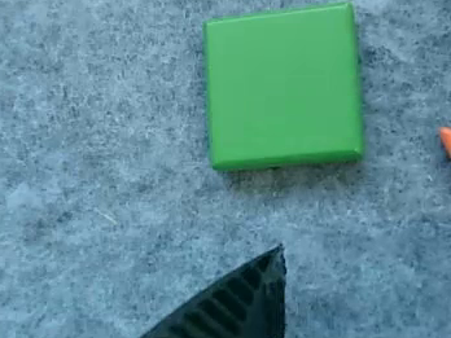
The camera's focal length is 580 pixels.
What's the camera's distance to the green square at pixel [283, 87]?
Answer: It's about 12.9 cm away.
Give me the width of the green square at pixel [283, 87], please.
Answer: 3.4 cm or so.
